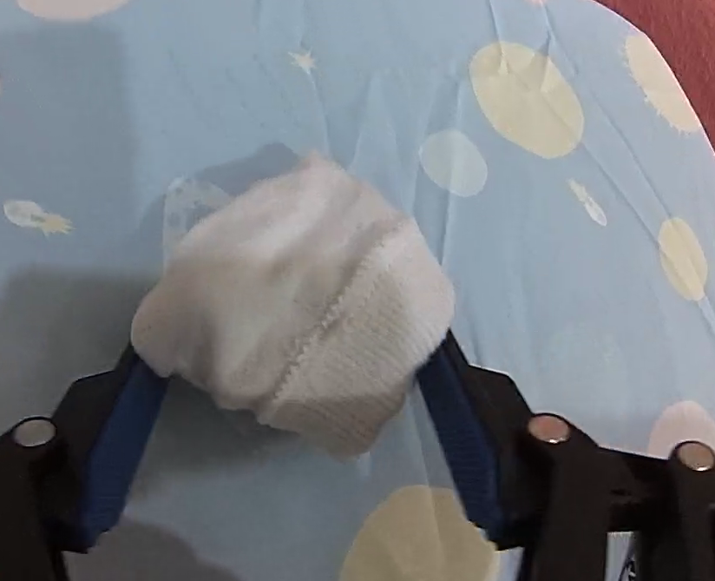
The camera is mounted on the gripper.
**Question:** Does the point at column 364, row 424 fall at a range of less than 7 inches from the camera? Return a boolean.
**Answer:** True

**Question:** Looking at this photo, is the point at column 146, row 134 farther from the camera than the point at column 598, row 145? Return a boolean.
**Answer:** False

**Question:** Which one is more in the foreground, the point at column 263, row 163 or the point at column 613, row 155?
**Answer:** The point at column 263, row 163

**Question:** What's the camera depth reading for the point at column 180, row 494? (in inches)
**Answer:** Approx. 4.5 inches

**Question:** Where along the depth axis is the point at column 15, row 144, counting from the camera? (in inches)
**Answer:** Approx. 4.8 inches

